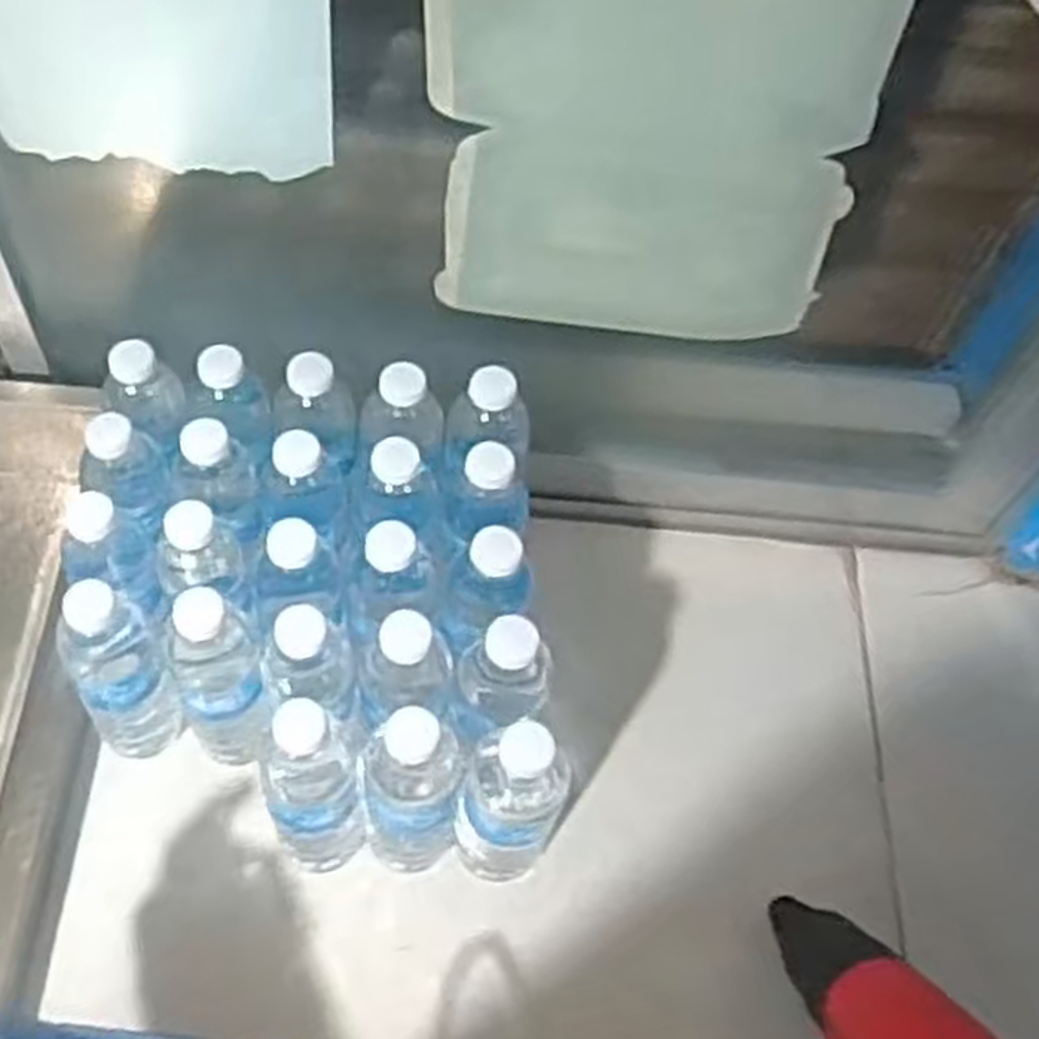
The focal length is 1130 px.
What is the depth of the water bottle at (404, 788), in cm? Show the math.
Opposite edges: (410, 706), (410, 871)
Real size ≈ 10.6 cm
Size in pixels = 871 - 706 = 165 px
Depth = focal length · real size / size in pixels = 1130 · 10.6 / 165 = 72.6 cm
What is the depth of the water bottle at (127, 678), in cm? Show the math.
Opposite edges: (72, 581), (158, 753)
Real size ≈ 12.8 cm
Size in pixels = √((158 - 72)² + (753 - 581)²) = 192 px
Depth = focal length · real size / size in pixels = 1130 · 12.8 / 192 = 75.3 cm
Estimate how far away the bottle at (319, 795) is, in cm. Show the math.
Opposite edges: (301, 697), (320, 872)
Real size ≈ 11.2 cm
Size in pixels = √((320 - 301)² + (872 - 697)²) = 176 px
Depth = focal length · real size / size in pixels = 1130 · 11.2 / 176 = 71.9 cm
